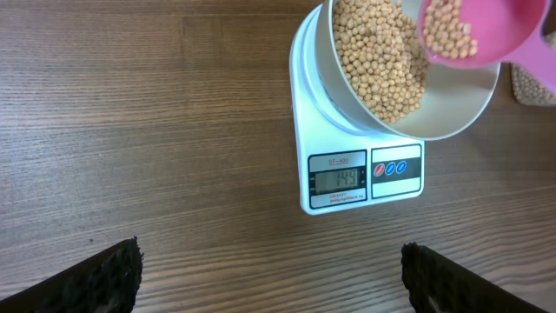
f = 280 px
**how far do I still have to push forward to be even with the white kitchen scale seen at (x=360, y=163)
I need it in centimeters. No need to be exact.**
19 centimeters

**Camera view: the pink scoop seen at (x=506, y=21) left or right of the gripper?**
right

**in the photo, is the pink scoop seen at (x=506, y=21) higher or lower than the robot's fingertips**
higher

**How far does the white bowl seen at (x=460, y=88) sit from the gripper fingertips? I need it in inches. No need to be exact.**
10 inches

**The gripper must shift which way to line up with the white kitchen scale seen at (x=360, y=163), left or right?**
right

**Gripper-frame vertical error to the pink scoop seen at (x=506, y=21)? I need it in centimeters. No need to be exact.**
up by 7 centimeters

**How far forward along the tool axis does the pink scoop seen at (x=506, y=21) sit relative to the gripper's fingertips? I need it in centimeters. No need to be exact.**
14 centimeters

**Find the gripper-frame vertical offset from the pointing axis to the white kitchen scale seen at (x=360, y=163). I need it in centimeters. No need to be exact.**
down by 6 centimeters

